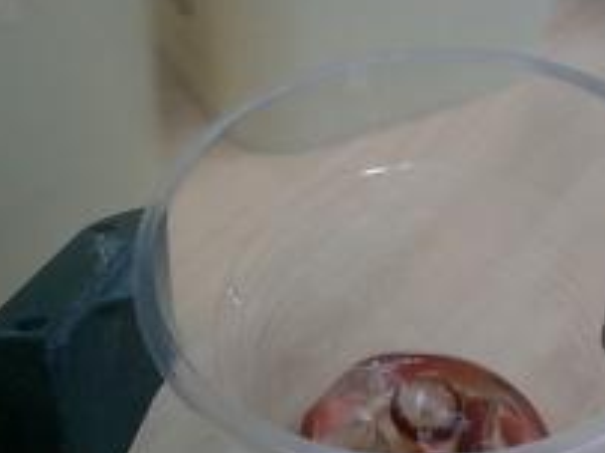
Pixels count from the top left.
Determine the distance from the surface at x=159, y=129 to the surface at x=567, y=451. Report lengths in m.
The distance is about 0.205 meters.

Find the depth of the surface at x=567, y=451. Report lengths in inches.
Looks like 2.5 inches.

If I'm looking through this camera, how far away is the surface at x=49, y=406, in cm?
That's 7.1 centimeters.

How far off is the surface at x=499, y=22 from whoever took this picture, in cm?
Roughly 24.1 centimeters from the viewpoint.

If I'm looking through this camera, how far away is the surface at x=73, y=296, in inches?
Around 3.0 inches.

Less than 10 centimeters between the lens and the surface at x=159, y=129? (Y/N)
N

